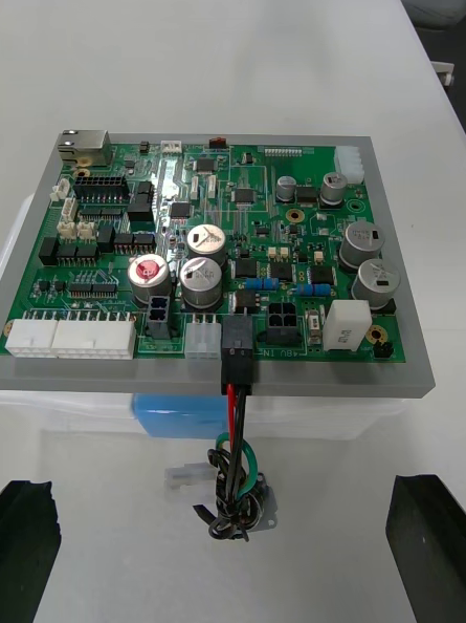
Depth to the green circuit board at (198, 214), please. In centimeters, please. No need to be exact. Maybe 21 cm.
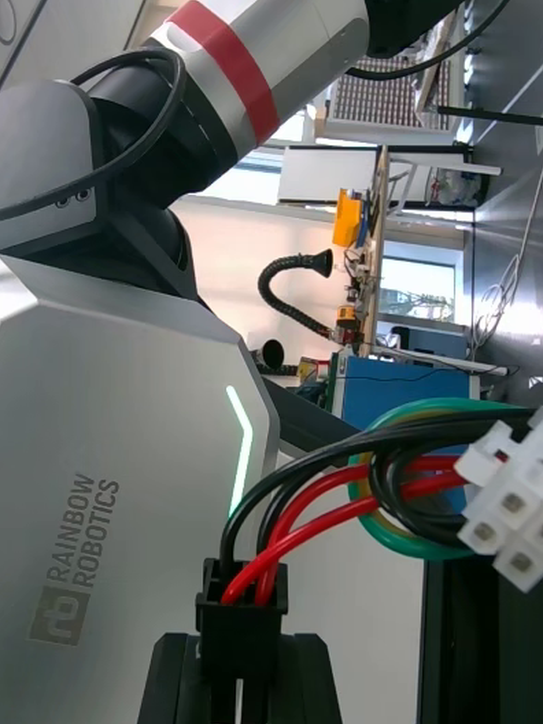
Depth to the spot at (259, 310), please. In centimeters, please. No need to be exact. Maybe 371 cm.
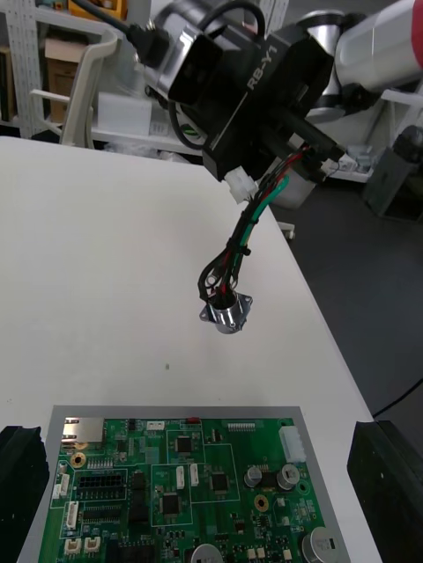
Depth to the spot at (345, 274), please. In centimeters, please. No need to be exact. Maybe 221 cm.
